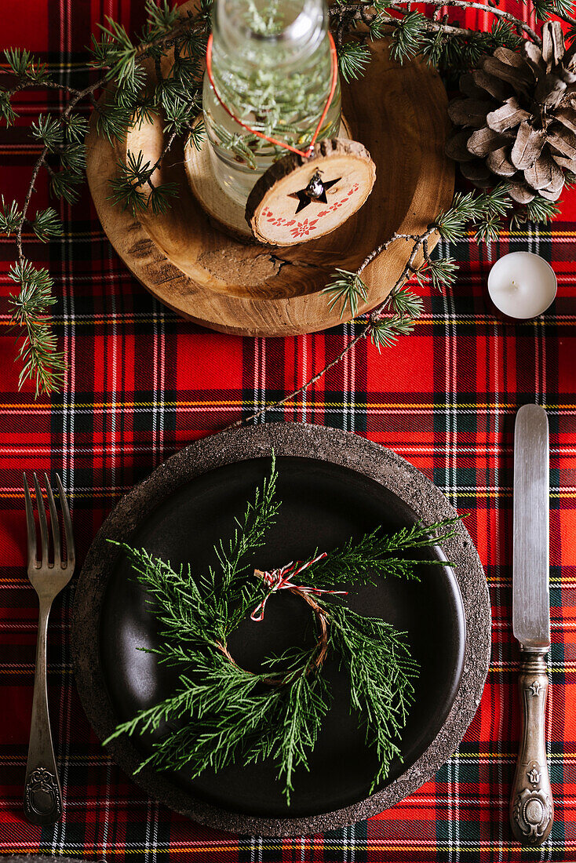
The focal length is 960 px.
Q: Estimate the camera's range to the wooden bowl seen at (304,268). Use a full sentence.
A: Along the camera's viewing axis, the wooden bowl seen at (304,268) is 0.526 meters out.
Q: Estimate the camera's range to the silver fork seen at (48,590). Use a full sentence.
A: Along the camera's viewing axis, the silver fork seen at (48,590) is 0.546 meters out.
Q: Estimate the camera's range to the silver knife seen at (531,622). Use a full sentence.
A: Along the camera's viewing axis, the silver knife seen at (531,622) is 0.545 meters out.
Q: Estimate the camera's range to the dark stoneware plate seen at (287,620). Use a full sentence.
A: Along the camera's viewing axis, the dark stoneware plate seen at (287,620) is 0.528 meters out.
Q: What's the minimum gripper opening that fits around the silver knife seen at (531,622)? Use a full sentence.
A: The silver knife seen at (531,622) is approximately 0.020 meters in width.
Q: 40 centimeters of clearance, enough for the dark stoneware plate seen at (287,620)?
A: Yes
